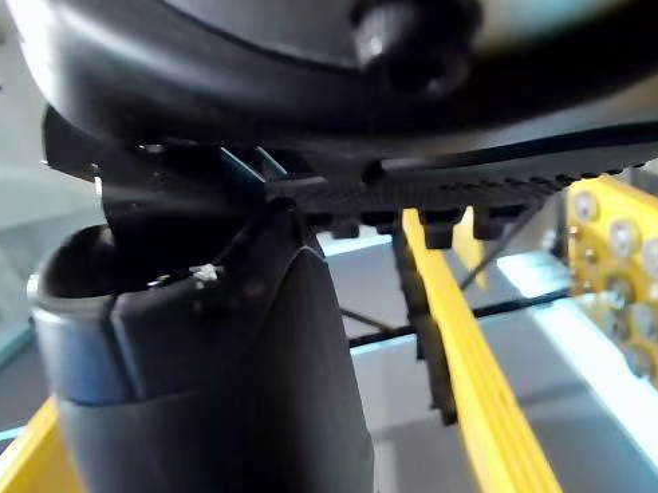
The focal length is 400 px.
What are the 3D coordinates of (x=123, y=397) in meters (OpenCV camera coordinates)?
(-0.025, 0.019, 0.052)

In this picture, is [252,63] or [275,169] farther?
[275,169]

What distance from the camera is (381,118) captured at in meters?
0.060

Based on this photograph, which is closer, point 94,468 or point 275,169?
point 94,468

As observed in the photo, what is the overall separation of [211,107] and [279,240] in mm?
23

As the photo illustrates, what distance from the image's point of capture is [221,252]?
0.062 metres

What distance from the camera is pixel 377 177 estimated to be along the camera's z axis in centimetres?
7.8

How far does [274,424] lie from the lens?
0.061 metres

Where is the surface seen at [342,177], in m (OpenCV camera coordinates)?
(0.003, -0.013, 0.079)

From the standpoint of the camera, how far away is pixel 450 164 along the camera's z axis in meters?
0.074

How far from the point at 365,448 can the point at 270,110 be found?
0.242ft

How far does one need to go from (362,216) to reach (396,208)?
10 mm

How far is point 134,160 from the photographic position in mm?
71

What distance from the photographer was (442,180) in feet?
0.258

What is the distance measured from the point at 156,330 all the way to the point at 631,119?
73mm

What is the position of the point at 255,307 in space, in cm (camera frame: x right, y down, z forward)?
(-1.0, 0.9, 5.9)

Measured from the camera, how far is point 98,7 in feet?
0.174

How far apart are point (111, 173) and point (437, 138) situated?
0.053m

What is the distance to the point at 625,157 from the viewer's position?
6.7cm

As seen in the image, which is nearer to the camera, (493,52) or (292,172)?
(493,52)
